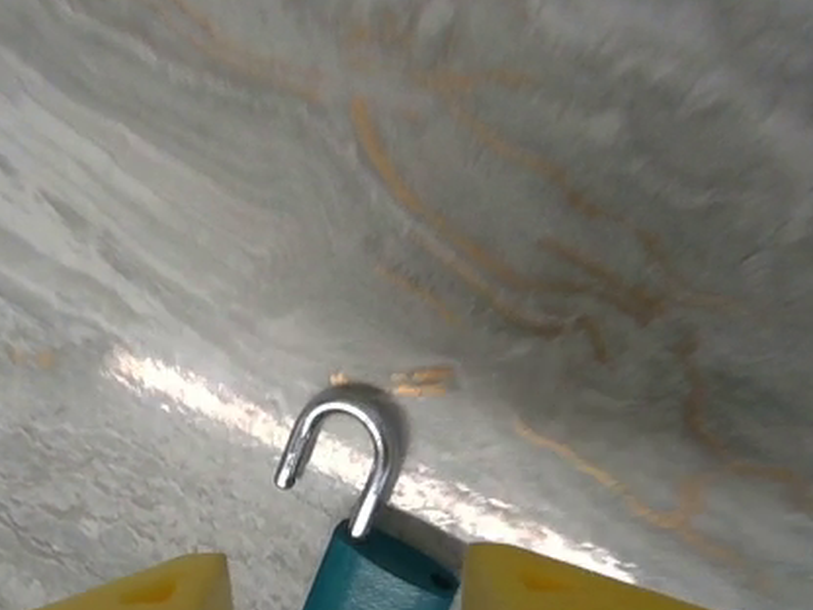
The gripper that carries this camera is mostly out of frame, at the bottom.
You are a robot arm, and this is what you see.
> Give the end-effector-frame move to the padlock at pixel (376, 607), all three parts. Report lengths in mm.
right 6, then down 36, then forward 29
